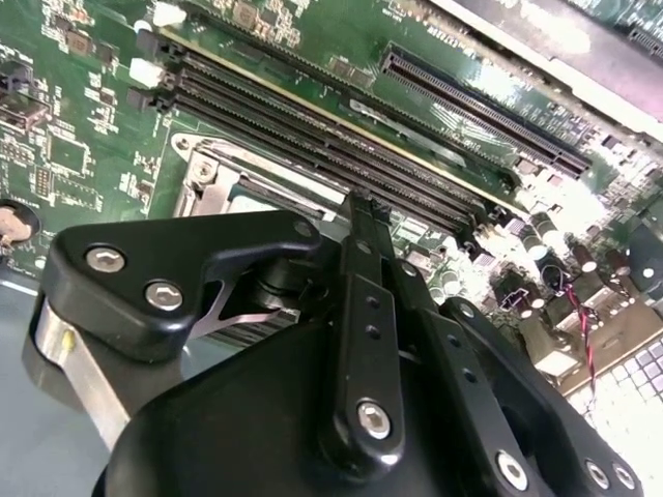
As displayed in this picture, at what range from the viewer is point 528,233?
0.186 metres

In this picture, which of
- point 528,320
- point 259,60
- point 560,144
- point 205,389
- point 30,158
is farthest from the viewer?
point 528,320

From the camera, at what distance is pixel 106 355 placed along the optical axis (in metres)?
0.070

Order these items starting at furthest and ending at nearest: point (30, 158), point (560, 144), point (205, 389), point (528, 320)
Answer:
point (528, 320) > point (30, 158) > point (560, 144) > point (205, 389)

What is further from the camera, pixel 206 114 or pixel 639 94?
pixel 206 114

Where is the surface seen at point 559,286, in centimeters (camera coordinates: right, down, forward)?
(10.2, 1.8, 18.1)

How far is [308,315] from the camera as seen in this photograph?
4.03 inches

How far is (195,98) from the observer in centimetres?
15.6

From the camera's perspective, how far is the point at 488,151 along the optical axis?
0.538ft

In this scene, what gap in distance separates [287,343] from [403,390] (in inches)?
0.98

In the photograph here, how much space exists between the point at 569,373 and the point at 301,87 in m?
0.183

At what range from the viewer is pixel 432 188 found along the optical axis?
17.1 centimetres

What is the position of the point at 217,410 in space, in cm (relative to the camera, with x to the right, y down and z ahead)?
(-1.7, 2.4, 6.0)

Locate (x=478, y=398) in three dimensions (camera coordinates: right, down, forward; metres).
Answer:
(0.028, 0.028, 0.076)

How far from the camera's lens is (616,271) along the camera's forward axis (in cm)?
18.3

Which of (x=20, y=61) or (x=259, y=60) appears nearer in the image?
(x=259, y=60)

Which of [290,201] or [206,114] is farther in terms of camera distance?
[290,201]

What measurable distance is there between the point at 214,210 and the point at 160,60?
0.063 m

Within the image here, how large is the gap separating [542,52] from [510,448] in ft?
0.240

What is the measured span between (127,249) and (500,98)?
0.137 meters

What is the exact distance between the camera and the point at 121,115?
165mm

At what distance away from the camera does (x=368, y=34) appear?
14.2 centimetres
